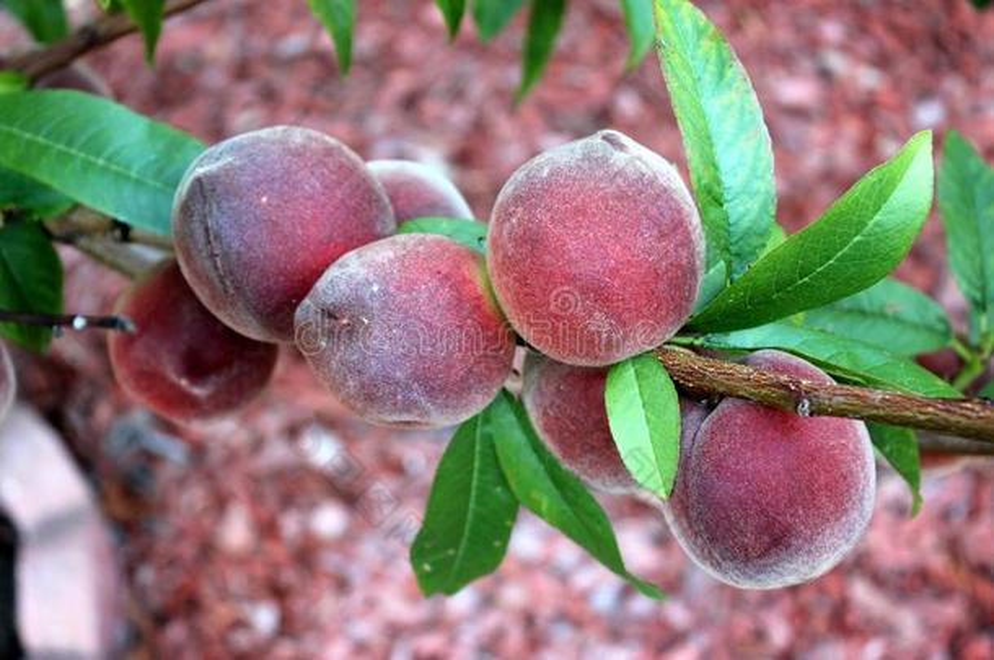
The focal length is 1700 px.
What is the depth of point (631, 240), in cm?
47.3
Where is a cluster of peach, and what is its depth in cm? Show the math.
Position in the image: (470, 316)
Edges: (176, 219), (867, 453)
Span in pixels = √((867 - 176)² + (453 - 219)²) = 730 px
Real span ≈ 21.1 cm
Depth = focal length × real span / span in pixels = 1700 × 21.1 / 730 = 49.1 cm
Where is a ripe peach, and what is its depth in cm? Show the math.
Position in the image: (595, 250)
Edges: (587, 365), (605, 131)
Span in pixels = √((605 - 587)² + (365 - 131)²) = 235 px
Real span ≈ 6.6 cm
Depth = focal length × real span / span in pixels = 1700 × 6.6 / 235 = 47.7 cm
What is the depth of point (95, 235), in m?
0.613
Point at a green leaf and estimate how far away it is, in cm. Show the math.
Position in the image: (836, 356)
Edges: (696, 339), (960, 395)
Span in pixels = √((960 - 696)² + (395 - 339)²) = 270 px
Real span ≈ 7.6 cm
Depth = focal length × real span / span in pixels = 1700 × 7.6 / 270 = 47.9 cm
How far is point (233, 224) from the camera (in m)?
0.509
